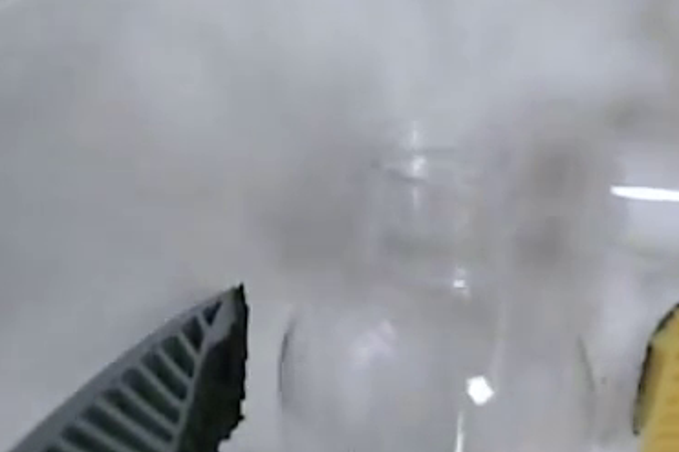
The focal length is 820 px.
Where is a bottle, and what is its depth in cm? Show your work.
Position in the image: (434, 423)
Endpoints: (280, 383), (586, 383)
Apparent size = 586 - 280 = 306 px
True size ≈ 5.2 cm
Distance from the camera = focal length * true size / apparent size = 820 * 5.2 / 306 = 13.9 cm
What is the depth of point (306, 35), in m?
0.117
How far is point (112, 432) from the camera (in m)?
0.096
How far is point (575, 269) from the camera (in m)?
0.131
